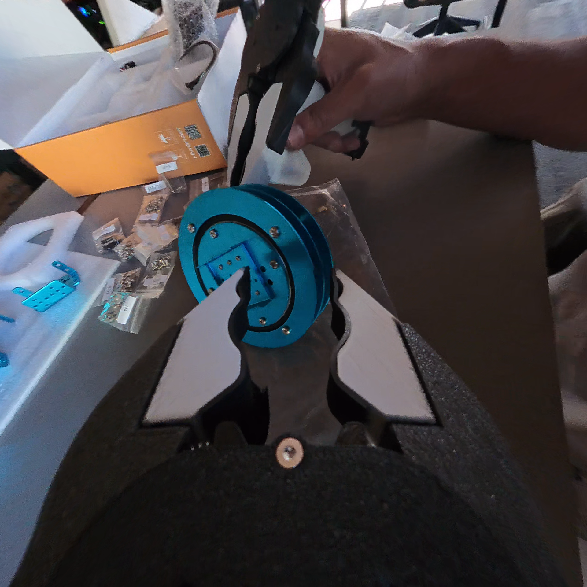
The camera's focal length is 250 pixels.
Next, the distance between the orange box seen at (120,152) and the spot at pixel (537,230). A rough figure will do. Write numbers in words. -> Forty-nine centimetres.
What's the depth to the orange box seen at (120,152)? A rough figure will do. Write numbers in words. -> Thirty-four centimetres.
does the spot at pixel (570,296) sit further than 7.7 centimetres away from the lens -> Yes.
